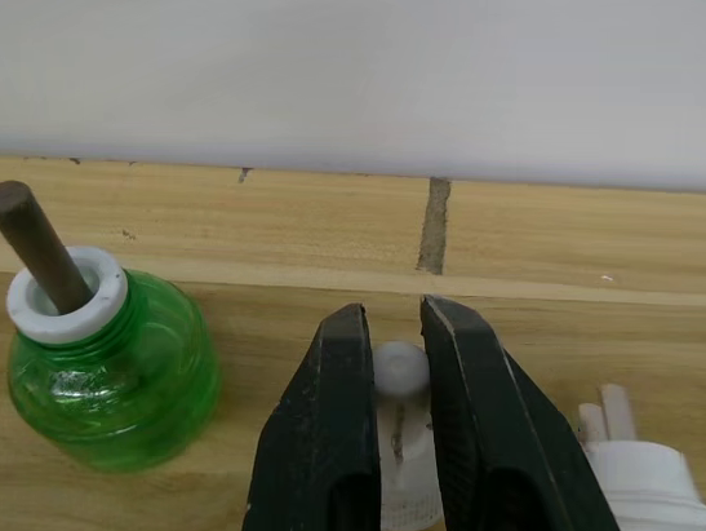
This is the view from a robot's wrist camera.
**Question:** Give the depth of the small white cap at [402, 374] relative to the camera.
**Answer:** around 9 centimeters

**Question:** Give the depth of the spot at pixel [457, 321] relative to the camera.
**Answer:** around 9 centimeters

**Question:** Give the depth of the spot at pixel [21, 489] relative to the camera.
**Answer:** around 14 centimeters

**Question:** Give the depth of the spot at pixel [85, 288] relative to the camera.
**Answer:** around 11 centimeters

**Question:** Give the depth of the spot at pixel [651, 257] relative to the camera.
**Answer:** around 20 centimeters

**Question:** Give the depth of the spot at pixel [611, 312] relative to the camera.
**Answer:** around 18 centimeters

